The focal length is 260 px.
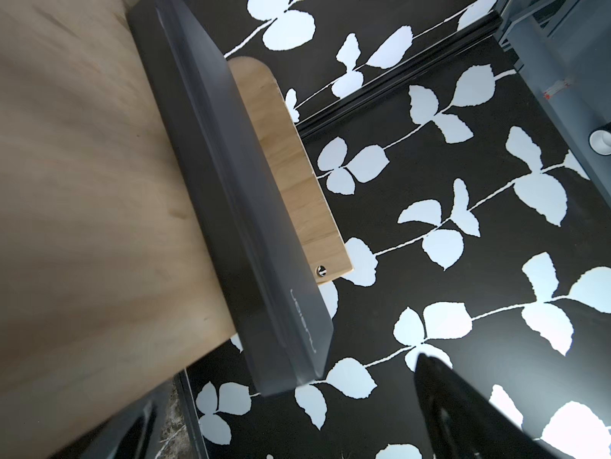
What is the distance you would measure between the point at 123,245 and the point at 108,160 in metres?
0.027

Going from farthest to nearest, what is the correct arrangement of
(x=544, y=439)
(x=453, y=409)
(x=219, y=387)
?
(x=219, y=387), (x=544, y=439), (x=453, y=409)

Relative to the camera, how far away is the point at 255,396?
2.057ft

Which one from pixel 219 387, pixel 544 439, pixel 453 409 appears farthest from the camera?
pixel 219 387

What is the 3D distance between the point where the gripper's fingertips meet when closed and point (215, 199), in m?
0.071

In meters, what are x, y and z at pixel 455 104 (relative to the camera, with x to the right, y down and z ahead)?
(0.334, -0.263, 0.584)

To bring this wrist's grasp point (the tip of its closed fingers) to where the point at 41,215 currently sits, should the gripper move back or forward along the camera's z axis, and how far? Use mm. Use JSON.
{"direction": "back", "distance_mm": 40}

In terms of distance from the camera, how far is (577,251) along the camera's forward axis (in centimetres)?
51.3

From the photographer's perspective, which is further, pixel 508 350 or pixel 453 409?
pixel 508 350

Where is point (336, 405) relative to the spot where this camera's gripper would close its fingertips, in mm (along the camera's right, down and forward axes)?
(71, 317, 490)

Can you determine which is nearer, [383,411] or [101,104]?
[101,104]

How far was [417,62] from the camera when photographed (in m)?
0.589

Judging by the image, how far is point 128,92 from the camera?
9.9 cm

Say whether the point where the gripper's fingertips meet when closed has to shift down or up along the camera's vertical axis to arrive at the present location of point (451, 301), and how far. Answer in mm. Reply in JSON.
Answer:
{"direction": "down", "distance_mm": 91}

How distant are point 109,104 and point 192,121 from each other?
0.032 m

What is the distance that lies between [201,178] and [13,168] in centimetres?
6.2

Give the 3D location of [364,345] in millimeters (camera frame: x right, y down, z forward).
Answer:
(128, 240, 583)

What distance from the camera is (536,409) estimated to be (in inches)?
19.99

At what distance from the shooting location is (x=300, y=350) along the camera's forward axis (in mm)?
106

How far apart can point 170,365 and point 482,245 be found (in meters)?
0.620

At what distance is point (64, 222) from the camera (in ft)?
0.198

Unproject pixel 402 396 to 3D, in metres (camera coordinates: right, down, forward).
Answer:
(0.201, 0.326, 0.559)

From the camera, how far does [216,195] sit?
0.110 metres

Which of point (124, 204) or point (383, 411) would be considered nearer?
point (124, 204)

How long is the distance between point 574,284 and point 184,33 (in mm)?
709

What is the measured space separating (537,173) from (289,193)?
1.942 ft

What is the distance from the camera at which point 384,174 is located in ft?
1.984
